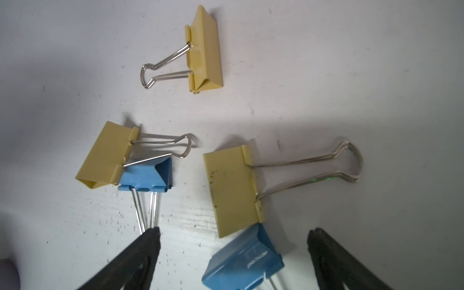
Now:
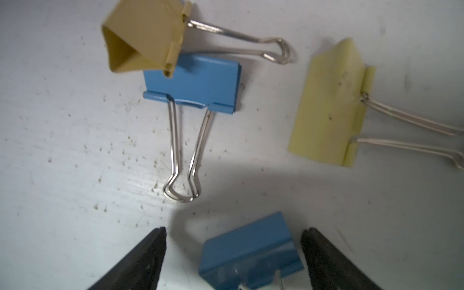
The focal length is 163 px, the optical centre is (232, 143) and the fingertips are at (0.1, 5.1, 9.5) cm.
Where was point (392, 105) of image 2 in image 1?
[274, 163]
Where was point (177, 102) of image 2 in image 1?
[137, 188]
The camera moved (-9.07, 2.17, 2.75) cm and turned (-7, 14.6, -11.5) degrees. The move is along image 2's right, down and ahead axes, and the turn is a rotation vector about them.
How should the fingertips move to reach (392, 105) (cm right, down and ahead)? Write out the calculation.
Match in image 1: (274, 163)
Lens distortion: small
Without the rotation = (274, 163) rotated by (7, -14.6, 11.5) degrees = (229, 146)
Shift in x = 229 - 392 = -163 px
Pixels from centre = 229 - 232 = -3 px
Depth = (focal length × move right - pixels from centre × move ahead) / shift = (163 × (-9.07) - (-3) × 2.75) / (-163) = (-1478.41 - (-8.25)) / (-163) = -1470.16 / (-163) = 9.0 cm
Right of the camera = (x - centre x) × depth / focal length = (392 - 232) × 9.0 / 163 = 8.8 cm
Down from the camera = (y - centre y) × depth / focal length = (105 - 143) × 9.0 / 163 = -2.1 cm
Offset = (right, down, depth) - fingertips = (8.8, -2.1, 9.0) - (0.1, 5.1, 9.5) = (8.7, -7.2, -0.5) cm
Between the fingers? no
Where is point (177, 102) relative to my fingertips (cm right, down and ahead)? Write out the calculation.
Match in image 1: (137, 188)
Lens distortion: small
Without the rotation = (137, 188) rotated by (7, -14.6, 11.5) degrees = (66, 146)
Shift in x = 66 - 177 = -111 px
Pixels from centre = 66 - 232 = -166 px
Depth = (focal length × move right - pixels from centre × move ahead) / shift = (163 × (-9.07) - (-166) × 2.75) / (-111) = (-1478.41 - (-456.5)) / (-111) = -1021.91 / (-111) = 9.2 cm
Right of the camera = (x - centre x) × depth / focal length = (177 - 232) × 9.2 / 163 = -3.1 cm
Down from the camera = (y - centre y) × depth / focal length = (102 - 143) × 9.2 / 163 = -2.3 cm
Offset = (right, down, depth) - fingertips = (-3.1, -2.3, 9.2) - (0.1, 5.1, 9.5) = (-3.2, -7.4, -0.3) cm
Between the fingers? no
